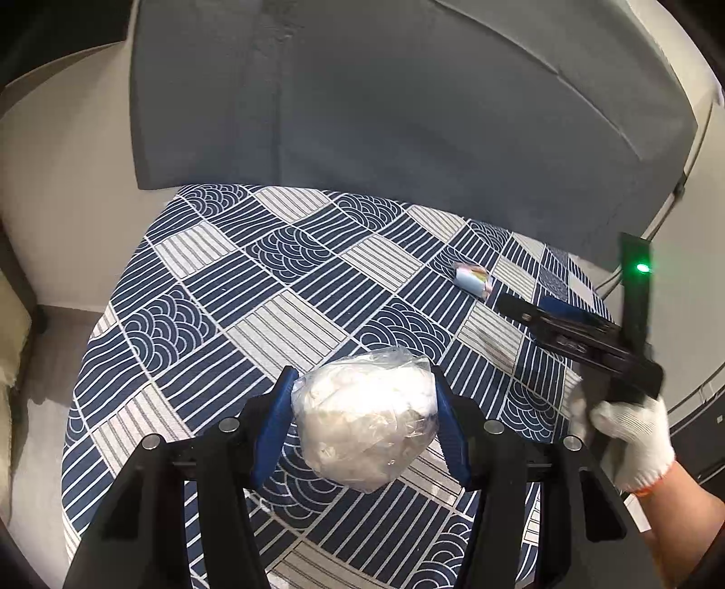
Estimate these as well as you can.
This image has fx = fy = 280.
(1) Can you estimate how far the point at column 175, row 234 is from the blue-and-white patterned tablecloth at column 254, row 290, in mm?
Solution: Roughly 133 mm in a straight line.
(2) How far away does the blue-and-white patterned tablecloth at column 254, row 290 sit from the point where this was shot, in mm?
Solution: 242 mm, roughly.
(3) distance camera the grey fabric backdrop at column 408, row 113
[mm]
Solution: I'd estimate 293 mm.
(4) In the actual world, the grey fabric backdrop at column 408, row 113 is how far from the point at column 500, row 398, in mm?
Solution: Close to 344 mm.
